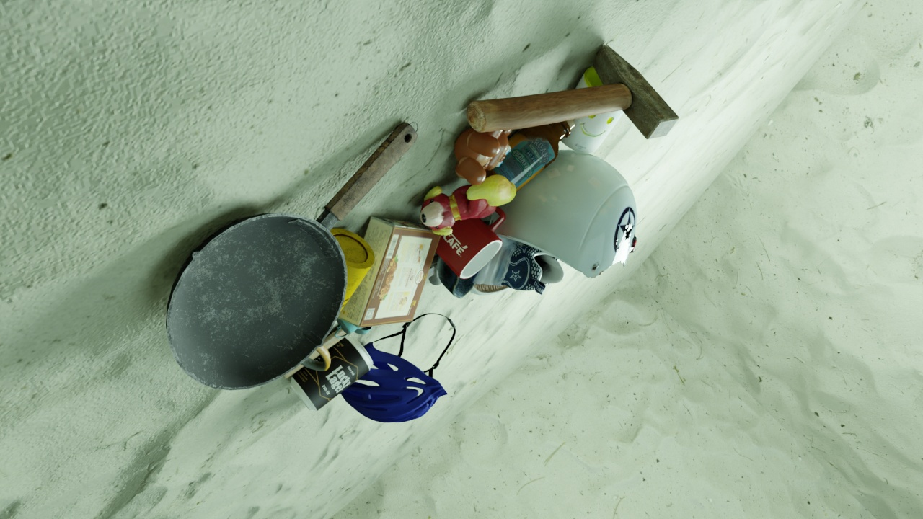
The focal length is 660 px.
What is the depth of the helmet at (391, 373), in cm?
123.1
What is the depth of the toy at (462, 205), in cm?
91.8
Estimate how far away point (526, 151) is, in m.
0.942
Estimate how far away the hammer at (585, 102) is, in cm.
87.3
